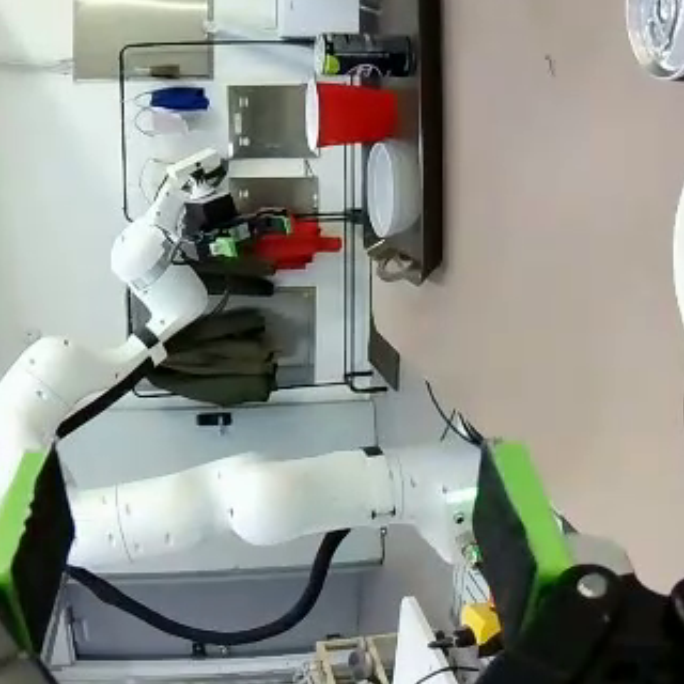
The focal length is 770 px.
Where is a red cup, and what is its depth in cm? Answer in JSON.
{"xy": [345, 114], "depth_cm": 93.9}
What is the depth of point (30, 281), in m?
4.717
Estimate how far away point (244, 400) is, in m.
4.827
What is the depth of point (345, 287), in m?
4.864
